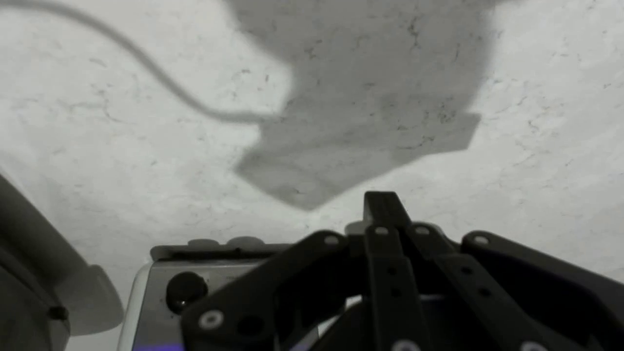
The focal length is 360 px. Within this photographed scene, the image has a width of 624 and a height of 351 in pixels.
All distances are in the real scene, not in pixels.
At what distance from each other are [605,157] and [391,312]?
275 mm

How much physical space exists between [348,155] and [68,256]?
0.251 metres

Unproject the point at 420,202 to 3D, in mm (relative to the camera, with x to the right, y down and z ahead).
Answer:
(86, 21, 290)

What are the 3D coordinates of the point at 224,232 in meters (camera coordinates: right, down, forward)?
(-0.075, 0.046, 0.295)

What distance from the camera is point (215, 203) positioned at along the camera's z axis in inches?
10.43

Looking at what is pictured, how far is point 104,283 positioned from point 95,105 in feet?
0.735

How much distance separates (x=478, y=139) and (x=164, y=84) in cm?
19.5

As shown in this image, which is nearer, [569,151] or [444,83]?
[444,83]

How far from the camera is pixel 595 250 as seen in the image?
387 mm

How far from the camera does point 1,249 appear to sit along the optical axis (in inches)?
8.94

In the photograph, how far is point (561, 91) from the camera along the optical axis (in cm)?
21.2

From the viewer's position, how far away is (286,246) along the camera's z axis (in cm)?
32.4

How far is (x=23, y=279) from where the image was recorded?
243mm

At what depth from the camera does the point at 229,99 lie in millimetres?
194

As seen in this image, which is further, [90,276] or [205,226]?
[90,276]

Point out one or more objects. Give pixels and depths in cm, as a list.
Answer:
- toaster (159,317): 26.6 cm
- round black knob (185,290): 26.7 cm

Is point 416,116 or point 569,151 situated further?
point 569,151

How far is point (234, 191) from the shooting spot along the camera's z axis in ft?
0.839
